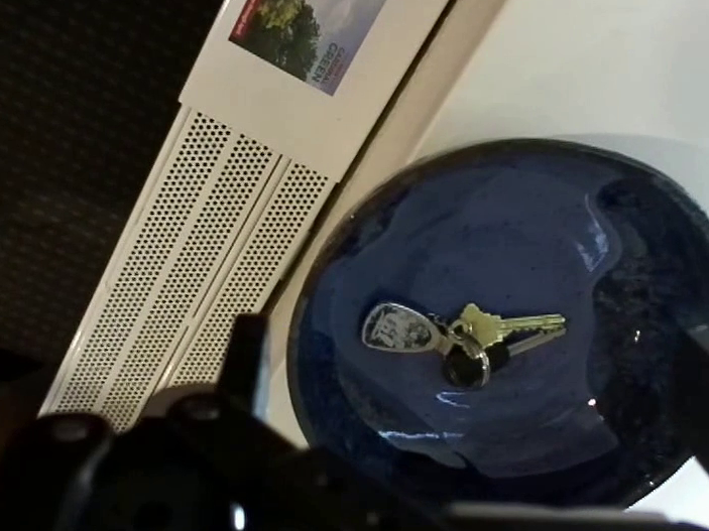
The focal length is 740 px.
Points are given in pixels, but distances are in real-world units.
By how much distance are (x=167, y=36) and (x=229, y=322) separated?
666 millimetres

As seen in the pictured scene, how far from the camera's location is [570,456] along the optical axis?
0.369 metres

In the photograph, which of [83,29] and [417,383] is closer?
[417,383]

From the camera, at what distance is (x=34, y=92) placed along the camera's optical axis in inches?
43.95

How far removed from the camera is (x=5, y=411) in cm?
116.9

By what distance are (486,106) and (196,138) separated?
9.72 inches

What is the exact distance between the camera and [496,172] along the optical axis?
0.316m

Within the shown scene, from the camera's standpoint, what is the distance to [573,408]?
36.5 centimetres

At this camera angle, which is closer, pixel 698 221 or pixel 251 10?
pixel 698 221

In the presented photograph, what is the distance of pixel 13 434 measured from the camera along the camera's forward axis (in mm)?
1128

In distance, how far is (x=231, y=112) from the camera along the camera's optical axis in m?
0.495

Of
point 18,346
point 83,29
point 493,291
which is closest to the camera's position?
point 493,291

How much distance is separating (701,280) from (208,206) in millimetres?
333

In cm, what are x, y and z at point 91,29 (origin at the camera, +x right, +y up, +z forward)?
(-38.6, 34.7, 107.9)

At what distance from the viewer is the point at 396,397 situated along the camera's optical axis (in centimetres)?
36.1

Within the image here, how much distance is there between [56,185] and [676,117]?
1058mm

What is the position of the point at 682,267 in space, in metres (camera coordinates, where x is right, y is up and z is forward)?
(0.140, -0.001, 0.318)

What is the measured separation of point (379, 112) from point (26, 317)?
1011 mm

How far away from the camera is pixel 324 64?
18.99 inches

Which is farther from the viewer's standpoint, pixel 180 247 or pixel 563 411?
pixel 180 247

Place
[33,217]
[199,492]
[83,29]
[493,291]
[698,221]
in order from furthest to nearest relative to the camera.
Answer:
[33,217], [83,29], [493,291], [698,221], [199,492]

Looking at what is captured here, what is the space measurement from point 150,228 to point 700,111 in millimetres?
366

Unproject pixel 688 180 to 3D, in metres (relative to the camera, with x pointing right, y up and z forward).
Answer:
(0.153, 0.039, 0.343)
